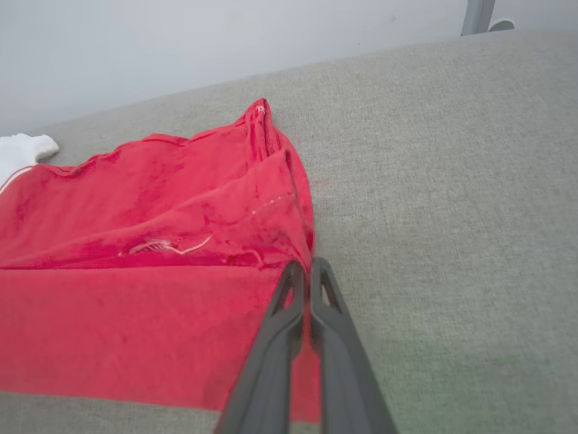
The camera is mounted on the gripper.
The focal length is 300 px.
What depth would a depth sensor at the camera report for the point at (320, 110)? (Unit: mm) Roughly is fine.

272 millimeters.

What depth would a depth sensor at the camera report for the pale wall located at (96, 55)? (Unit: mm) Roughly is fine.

481 millimeters.

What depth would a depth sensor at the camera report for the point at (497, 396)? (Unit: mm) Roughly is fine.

139 millimeters.

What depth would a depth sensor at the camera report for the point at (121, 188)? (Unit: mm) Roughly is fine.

248 millimeters.

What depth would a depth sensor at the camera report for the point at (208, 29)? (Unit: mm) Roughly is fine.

450 millimeters.

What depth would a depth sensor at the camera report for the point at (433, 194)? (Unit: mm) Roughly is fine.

200 millimeters.

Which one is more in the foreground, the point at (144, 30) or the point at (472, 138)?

The point at (472, 138) is nearer the lens.

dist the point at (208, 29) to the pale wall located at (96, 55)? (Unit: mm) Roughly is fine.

Roughly 193 millimeters in a straight line.

